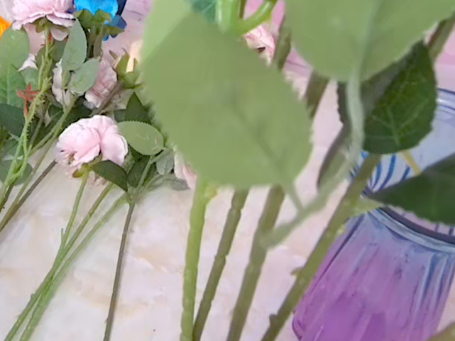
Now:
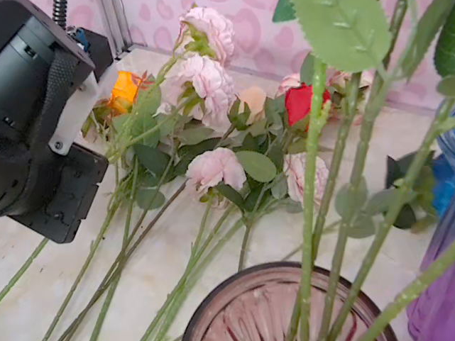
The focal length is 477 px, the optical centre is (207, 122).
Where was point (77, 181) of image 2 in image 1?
moved
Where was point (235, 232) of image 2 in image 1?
[115, 213]
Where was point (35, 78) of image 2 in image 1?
moved
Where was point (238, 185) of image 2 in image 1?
[119, 159]
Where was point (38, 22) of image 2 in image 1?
moved
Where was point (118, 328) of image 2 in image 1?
out of view
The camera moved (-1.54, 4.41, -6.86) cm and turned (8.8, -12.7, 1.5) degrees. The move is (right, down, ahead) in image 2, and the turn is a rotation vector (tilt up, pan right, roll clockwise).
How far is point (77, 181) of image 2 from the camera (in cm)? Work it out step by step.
In image 1: it moved, so can't triangulate
Depth ≈ 34.6 cm
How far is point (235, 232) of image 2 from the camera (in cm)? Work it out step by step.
In image 1: (115, 213)
Lens distortion: small, but non-square pixels can throw off triangulation
Depth ≈ 53.6 cm
